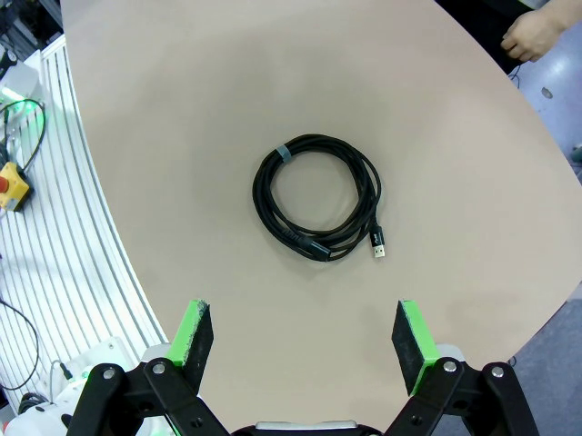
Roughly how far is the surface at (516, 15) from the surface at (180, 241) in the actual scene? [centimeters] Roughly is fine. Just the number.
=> 70
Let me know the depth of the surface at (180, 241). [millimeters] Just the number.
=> 371
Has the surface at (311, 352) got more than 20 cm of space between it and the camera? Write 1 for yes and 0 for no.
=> 1
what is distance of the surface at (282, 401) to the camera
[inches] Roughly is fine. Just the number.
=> 13
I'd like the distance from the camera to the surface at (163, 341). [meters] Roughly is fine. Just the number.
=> 0.49
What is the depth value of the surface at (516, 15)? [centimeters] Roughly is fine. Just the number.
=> 42
